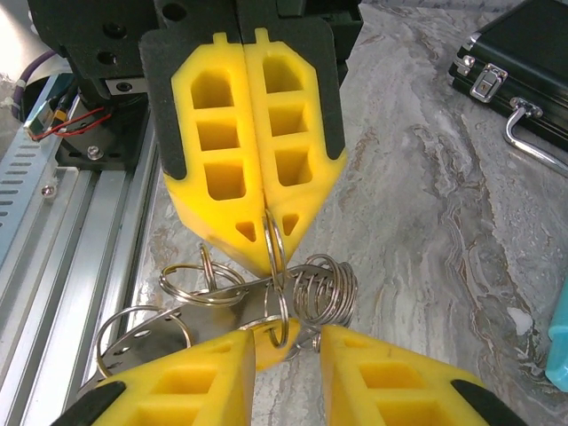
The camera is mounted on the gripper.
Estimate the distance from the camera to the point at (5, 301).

Around 241mm

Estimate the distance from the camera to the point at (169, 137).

Around 87mm

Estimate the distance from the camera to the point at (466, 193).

Around 339mm

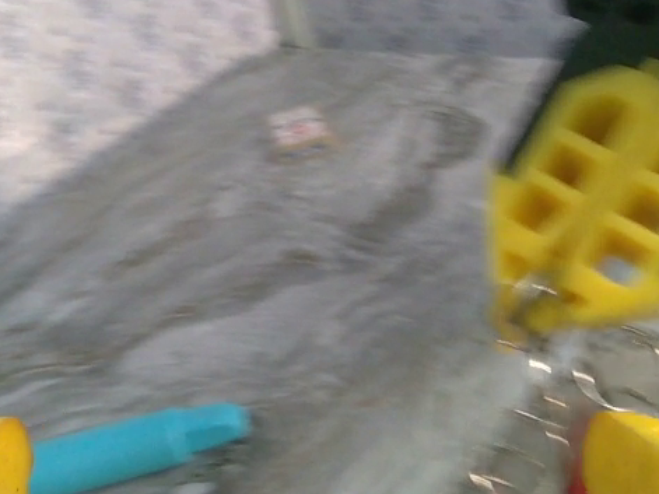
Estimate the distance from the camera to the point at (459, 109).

Around 576mm

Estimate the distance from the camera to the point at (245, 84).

Around 747mm

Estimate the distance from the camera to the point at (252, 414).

Around 332mm

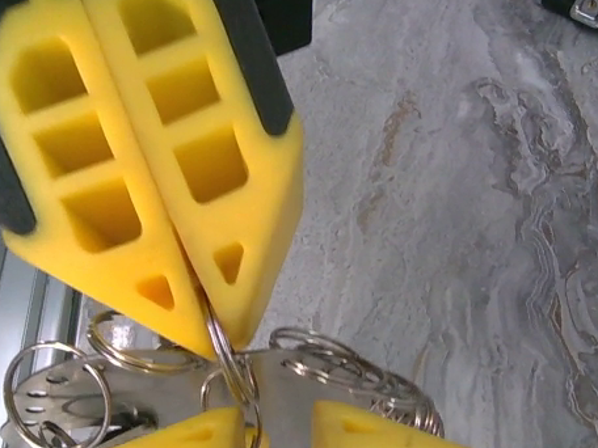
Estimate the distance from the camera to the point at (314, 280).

Around 291mm

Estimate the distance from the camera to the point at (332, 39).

Around 405mm

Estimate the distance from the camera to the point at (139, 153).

Around 81mm

